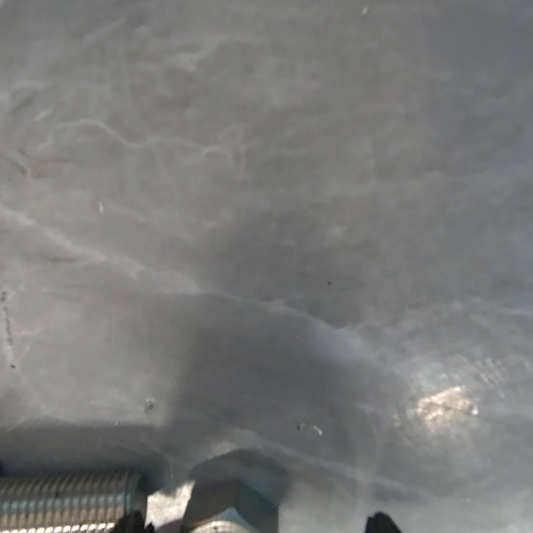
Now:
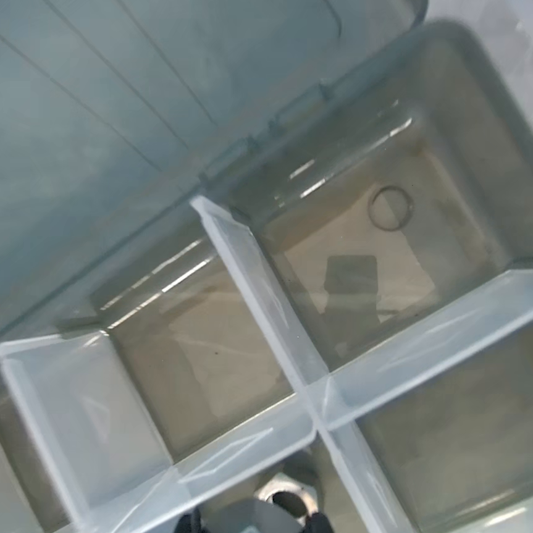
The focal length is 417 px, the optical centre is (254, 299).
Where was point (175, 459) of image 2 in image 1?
out of view
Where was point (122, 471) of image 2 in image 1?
out of view
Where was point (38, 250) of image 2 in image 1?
out of view
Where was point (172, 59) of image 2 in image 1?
out of view
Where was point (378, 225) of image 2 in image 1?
out of view
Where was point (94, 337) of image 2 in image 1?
out of view
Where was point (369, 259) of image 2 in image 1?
out of view
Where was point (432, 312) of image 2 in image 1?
out of view
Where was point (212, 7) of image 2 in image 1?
out of view
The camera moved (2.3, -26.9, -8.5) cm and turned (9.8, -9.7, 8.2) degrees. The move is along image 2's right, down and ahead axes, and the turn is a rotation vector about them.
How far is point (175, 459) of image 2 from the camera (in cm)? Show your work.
Match in image 1: out of view, so can't triangulate
Depth ~ 17.1 cm
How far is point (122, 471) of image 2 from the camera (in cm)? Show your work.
Match in image 1: out of view, so can't triangulate
Depth ~ 14.2 cm
